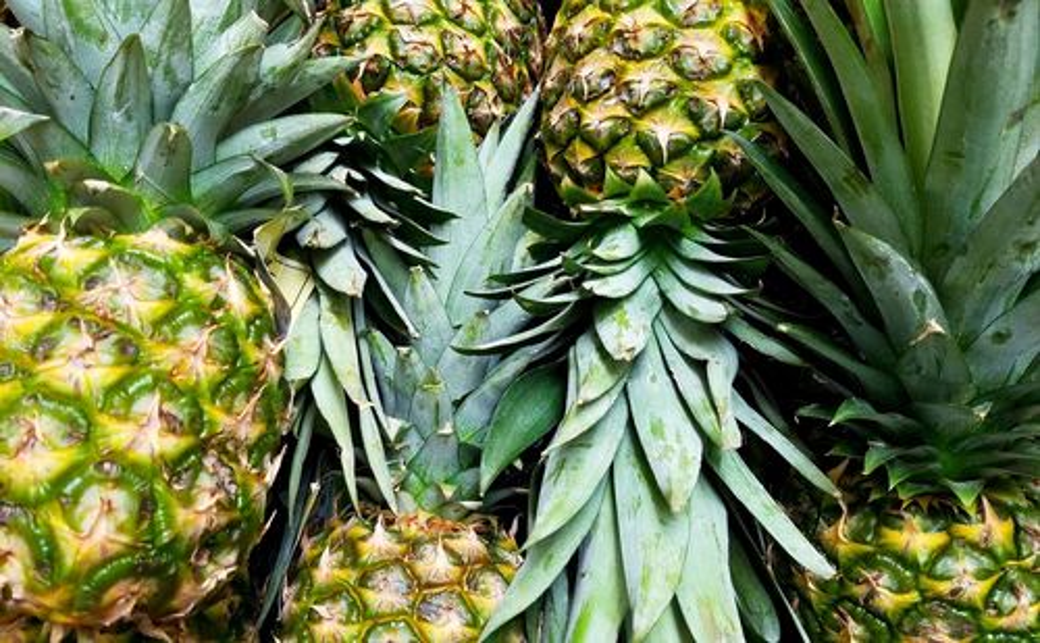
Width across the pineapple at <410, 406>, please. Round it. 10 cm
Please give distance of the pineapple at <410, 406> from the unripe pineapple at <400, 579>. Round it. 9 cm
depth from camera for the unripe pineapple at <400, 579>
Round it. 70 cm
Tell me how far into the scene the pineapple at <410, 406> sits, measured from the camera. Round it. 74 cm
